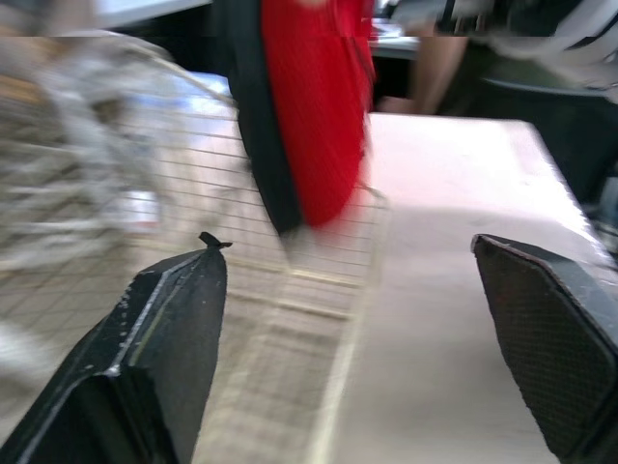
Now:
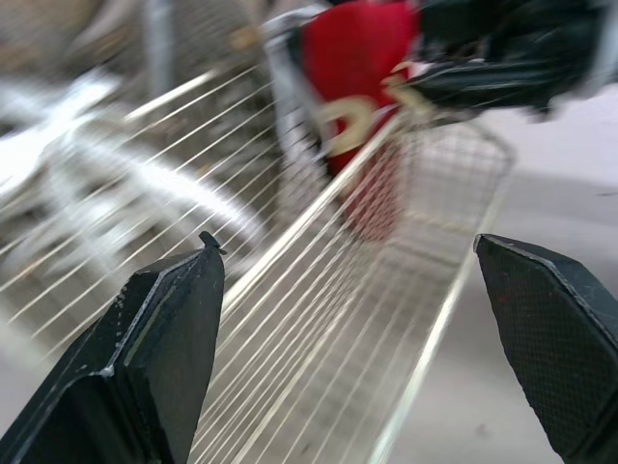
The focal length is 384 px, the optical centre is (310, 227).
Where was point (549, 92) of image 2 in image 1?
moved
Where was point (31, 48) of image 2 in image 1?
out of view
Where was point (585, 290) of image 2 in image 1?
on the gripper
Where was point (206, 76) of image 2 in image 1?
out of view
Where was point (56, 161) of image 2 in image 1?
out of view
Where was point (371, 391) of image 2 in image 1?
out of view
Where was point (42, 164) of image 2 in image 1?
out of view
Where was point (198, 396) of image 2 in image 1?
on the gripper
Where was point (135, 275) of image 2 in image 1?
on the gripper
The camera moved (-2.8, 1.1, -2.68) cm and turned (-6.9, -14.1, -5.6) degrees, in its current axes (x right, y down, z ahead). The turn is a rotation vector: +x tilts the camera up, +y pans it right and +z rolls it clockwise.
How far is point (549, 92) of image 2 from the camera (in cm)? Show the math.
In image 1: it moved, so can't triangulate
Depth by eye: about 18.8 cm
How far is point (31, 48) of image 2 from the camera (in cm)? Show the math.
In image 1: out of view, so can't triangulate
Depth by eye: about 11.9 cm
